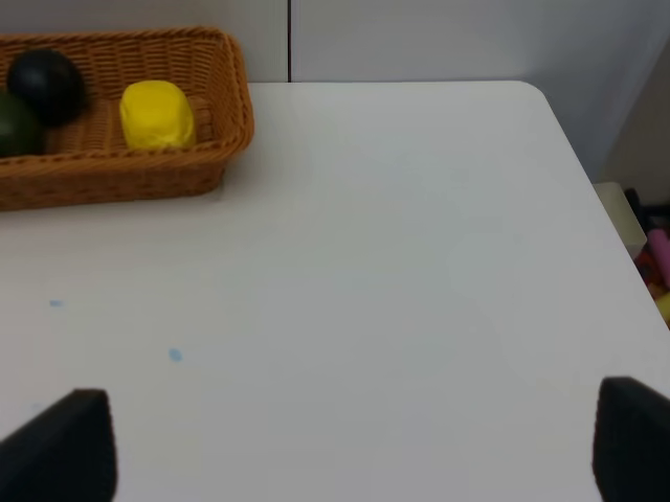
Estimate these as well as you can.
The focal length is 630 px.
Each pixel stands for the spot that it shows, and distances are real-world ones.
Prompt: how far away is the spot at (560, 53) from the spot at (508, 483)
Response: 48.6cm

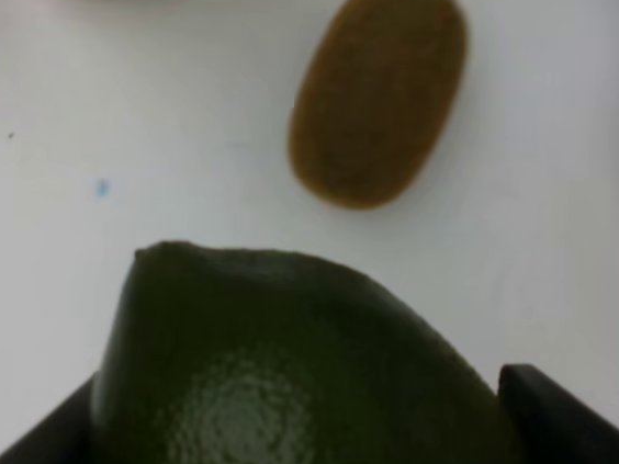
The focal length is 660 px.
Prompt: how far away is the spot at (55, 204) from the spot at (549, 145)
Response: 19.5cm

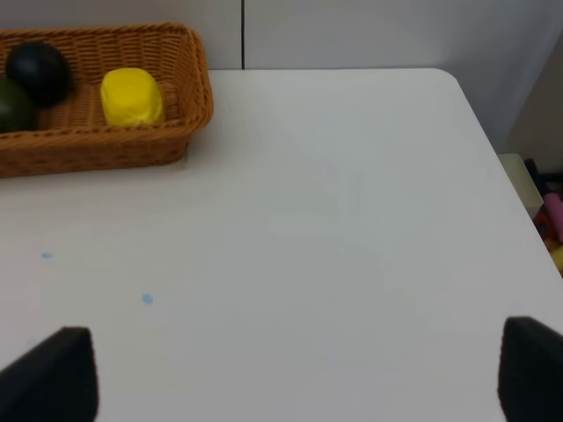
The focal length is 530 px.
Prompt: how far away is the spot at (427, 54) from the spot at (157, 59)
Response: 34.2cm

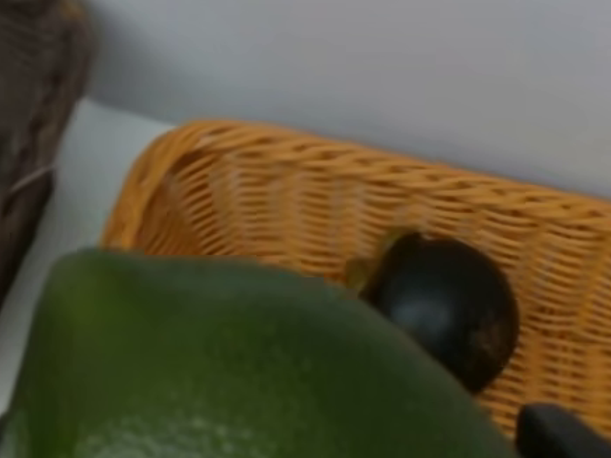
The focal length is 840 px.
Prompt: how far away is the spot at (325, 63) from the spot at (125, 132)
Response: 12.1cm

